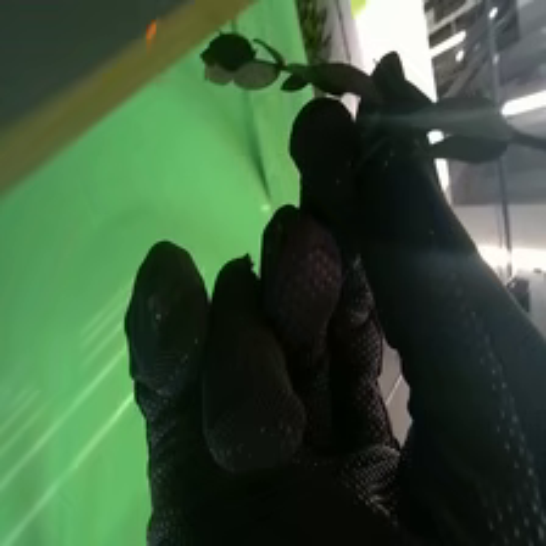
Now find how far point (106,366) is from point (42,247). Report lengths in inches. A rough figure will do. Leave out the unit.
13
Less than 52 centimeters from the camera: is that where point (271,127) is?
no
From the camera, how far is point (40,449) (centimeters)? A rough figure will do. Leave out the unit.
102
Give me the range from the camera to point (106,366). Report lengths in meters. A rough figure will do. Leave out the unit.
1.09
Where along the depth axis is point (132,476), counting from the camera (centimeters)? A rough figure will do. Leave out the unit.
118
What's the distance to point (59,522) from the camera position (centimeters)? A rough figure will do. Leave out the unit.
106
